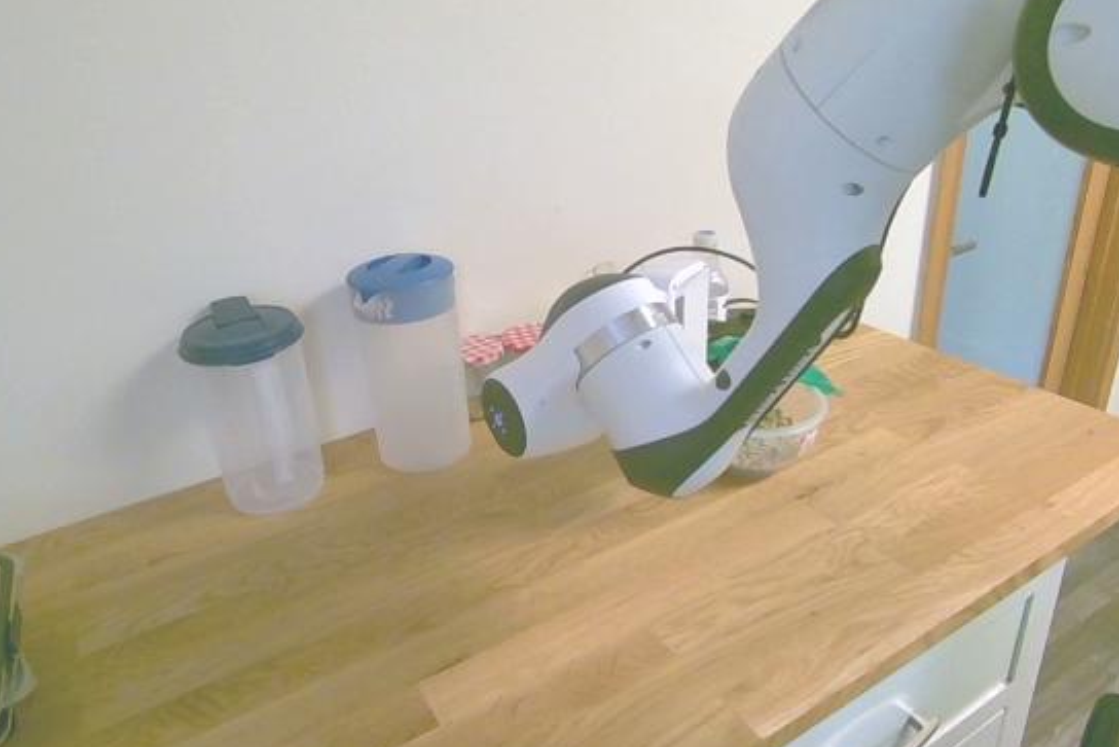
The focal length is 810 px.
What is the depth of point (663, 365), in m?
0.60
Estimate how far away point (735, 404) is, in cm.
54.5
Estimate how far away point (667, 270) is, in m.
0.76
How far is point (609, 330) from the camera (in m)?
0.61
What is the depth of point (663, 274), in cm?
75.1
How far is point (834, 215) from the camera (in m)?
0.46
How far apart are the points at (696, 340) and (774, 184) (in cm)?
34.7
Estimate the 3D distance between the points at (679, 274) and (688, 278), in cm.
1.8
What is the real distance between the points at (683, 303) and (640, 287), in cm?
15.9
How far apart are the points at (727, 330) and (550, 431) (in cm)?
28.4
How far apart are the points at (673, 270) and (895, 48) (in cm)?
36.3
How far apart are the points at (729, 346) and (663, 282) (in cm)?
15.3
